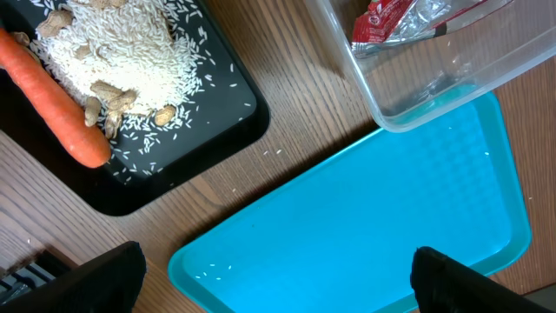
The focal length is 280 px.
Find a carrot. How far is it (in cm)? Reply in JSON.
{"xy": [83, 142], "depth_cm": 24.0}
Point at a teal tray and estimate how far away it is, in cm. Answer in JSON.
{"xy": [309, 253], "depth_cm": 36.5}
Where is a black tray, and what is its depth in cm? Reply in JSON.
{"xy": [205, 143], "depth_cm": 28.2}
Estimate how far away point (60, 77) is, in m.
0.232
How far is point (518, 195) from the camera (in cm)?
34.7
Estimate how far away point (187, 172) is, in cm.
27.7
